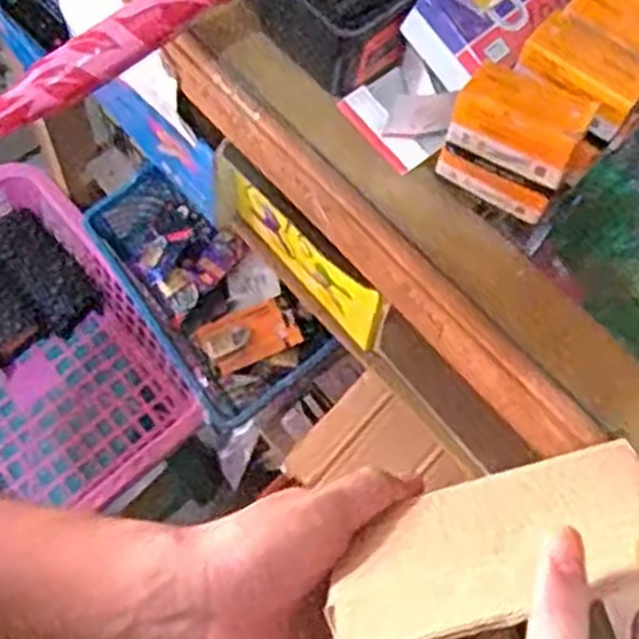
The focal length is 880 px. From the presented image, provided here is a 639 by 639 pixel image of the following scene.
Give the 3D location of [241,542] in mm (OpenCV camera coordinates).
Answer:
(-30, 82, 343)

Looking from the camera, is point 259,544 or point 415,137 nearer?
point 259,544

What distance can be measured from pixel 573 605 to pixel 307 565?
0.11m

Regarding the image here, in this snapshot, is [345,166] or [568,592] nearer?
[568,592]

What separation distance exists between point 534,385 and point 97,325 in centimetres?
80.7

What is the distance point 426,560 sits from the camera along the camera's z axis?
336 mm

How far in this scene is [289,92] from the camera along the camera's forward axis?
0.44m

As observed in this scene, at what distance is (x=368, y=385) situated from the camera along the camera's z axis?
0.74m

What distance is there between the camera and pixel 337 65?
41.4 cm

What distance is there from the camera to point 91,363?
3.642 ft

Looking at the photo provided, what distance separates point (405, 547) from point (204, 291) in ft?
2.03

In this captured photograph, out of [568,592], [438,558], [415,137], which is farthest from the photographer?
[415,137]

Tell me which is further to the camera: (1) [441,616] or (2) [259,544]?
(2) [259,544]

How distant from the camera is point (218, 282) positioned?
93.6 cm

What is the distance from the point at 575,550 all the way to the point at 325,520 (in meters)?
0.10

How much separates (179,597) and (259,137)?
0.715 ft

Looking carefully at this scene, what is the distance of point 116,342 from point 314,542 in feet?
2.65

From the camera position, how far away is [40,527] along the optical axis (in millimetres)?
360

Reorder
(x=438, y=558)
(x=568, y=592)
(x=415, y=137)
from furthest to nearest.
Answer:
(x=415, y=137) → (x=438, y=558) → (x=568, y=592)

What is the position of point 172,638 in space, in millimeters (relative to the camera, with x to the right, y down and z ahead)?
(-56, 117, 343)

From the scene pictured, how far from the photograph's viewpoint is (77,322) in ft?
3.64

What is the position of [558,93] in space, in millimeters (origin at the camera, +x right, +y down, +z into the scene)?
(97, -93, 361)

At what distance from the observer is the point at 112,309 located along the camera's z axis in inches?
43.57
